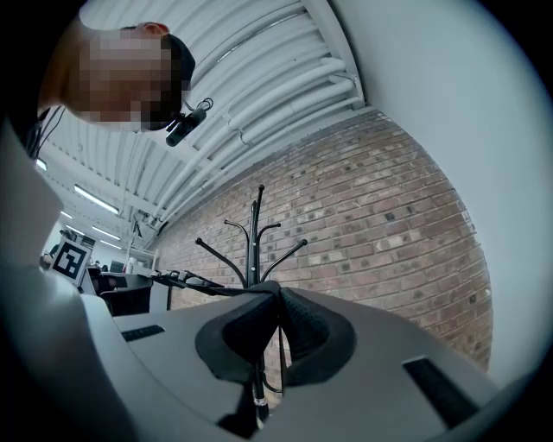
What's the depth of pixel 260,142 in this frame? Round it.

43 in

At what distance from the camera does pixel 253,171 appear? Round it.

49 in

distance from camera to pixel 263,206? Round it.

37 in

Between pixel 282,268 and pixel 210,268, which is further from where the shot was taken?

Pixel 210,268

